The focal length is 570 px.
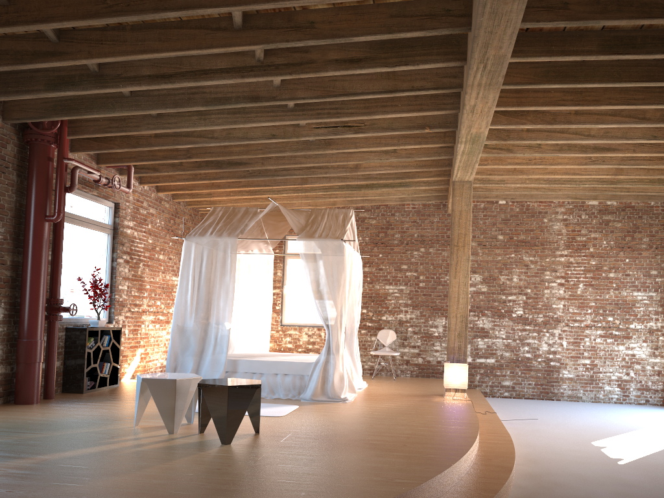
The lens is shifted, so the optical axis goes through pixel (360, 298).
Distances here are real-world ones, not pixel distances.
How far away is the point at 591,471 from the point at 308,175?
225 inches

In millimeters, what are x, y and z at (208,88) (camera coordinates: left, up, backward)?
(1586, 2178, -5933)

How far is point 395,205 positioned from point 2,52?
7.16m

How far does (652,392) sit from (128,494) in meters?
9.62

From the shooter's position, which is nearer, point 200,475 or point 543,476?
point 200,475

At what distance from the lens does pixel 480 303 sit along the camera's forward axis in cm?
1074

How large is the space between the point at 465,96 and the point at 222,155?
380cm

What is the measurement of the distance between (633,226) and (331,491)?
29.5 ft

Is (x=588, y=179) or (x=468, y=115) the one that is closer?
(x=468, y=115)

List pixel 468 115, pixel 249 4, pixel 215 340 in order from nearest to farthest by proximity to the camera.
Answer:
pixel 249 4, pixel 468 115, pixel 215 340

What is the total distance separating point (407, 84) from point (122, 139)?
3.84 meters

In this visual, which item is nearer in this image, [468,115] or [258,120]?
[468,115]

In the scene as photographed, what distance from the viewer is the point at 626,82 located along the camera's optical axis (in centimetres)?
542

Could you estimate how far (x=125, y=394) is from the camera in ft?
24.2

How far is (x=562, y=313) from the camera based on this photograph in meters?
10.6

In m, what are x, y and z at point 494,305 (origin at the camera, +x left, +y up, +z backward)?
(-2.51, -0.12, -10.71)

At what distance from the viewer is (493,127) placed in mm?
6759

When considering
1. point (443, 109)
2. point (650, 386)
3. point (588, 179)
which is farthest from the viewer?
point (650, 386)

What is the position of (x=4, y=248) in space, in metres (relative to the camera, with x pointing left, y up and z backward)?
(3.92, 0.55, -6.29)

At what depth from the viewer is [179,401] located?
16.8 ft

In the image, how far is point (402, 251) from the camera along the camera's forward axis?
1097 centimetres

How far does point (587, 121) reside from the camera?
659 centimetres

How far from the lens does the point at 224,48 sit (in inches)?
185
